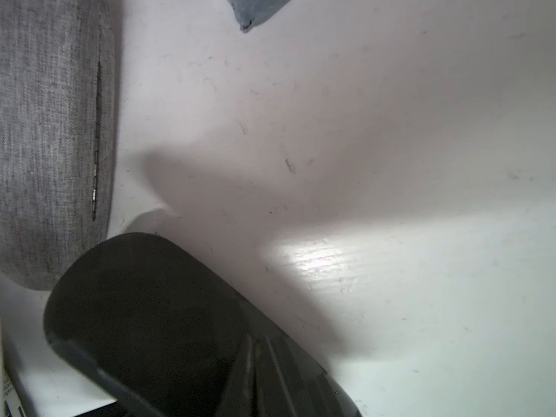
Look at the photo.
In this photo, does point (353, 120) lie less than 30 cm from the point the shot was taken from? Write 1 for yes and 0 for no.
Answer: 1
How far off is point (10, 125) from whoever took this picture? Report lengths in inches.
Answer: 3.9
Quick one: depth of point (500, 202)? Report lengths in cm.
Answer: 13.5
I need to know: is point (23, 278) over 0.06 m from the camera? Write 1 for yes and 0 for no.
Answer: 1
